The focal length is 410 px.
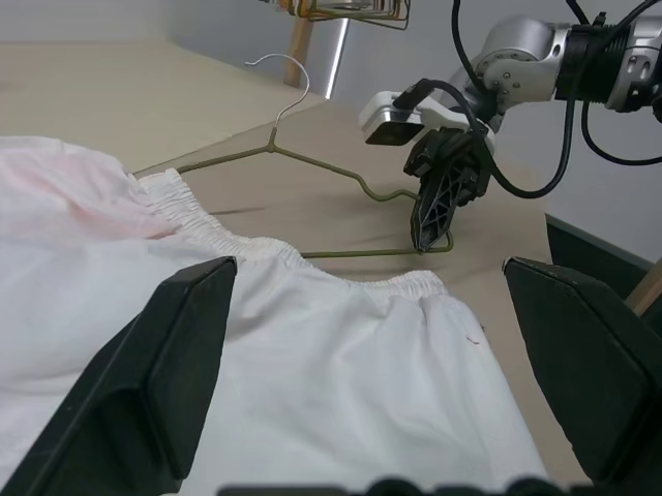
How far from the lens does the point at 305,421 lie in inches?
7.37

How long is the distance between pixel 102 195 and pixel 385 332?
0.682 feet

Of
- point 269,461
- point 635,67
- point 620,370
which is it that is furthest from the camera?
point 635,67

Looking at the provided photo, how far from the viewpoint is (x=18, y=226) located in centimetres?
21.5

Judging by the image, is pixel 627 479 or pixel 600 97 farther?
pixel 600 97

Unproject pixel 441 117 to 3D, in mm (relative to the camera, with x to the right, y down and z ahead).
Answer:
(92, -110, 340)

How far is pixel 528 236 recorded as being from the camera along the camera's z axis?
18.40 inches

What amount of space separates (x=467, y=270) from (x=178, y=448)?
0.33m

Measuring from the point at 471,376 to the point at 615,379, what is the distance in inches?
6.69

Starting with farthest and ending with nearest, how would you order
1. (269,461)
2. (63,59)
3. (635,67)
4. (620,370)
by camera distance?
(63,59), (635,67), (269,461), (620,370)

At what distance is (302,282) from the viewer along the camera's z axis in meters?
0.25

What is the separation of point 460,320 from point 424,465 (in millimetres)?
101

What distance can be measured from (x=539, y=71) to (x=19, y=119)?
1.608ft

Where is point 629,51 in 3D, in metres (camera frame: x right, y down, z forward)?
(0.220, -0.146, 0.297)

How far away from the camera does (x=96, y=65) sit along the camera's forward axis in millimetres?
615

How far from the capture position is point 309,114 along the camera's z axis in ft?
2.20

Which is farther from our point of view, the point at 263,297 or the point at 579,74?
the point at 579,74

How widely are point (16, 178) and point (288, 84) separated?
2.184 ft

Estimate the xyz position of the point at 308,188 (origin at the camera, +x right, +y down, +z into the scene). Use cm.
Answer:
(-2.3, -6.3, 42.5)

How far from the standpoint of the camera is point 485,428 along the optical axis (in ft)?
0.66

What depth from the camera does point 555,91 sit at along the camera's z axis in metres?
0.34

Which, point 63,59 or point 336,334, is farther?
point 63,59

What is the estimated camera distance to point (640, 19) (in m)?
0.29
